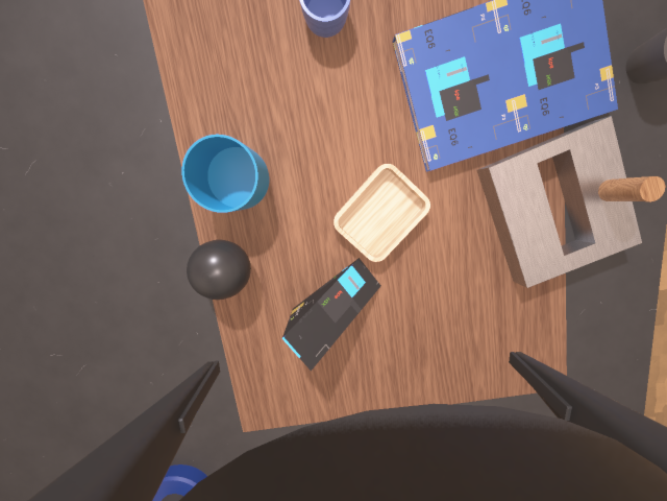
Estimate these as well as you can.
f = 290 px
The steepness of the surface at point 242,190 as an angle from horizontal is 0°.
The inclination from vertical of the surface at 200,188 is 1°.
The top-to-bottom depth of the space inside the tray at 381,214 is 0.015 m.
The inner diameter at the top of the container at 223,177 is 0.070 m.
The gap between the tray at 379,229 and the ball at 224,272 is 0.104 m.
